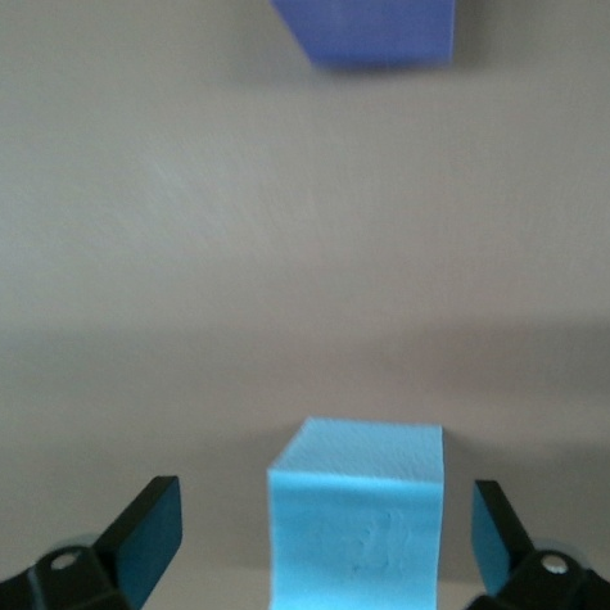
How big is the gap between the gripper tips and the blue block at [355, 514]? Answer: 0.012 meters from the fingertips.
